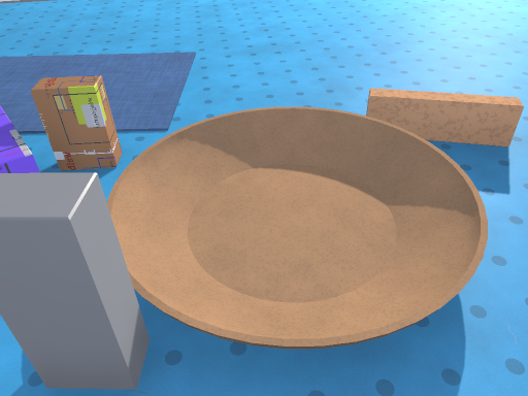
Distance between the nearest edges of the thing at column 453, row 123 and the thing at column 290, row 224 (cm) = 2.2
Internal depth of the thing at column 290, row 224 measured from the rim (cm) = 3.0
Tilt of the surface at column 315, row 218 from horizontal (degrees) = 0
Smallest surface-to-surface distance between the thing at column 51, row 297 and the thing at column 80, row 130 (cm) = 17.4
